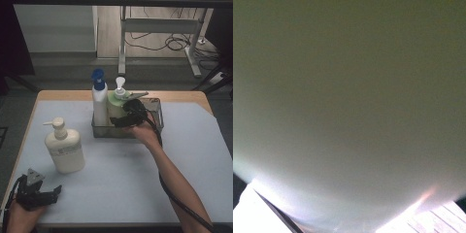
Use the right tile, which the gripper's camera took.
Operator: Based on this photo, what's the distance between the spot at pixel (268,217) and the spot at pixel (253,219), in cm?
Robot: Approximately 1.2 cm.
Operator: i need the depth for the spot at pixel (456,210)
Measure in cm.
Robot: Approximately 18.1 cm.
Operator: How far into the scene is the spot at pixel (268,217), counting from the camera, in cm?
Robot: Approximately 16.2 cm.
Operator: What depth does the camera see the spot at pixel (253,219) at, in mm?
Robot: Approximately 161 mm.
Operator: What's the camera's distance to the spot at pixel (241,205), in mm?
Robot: Approximately 165 mm.
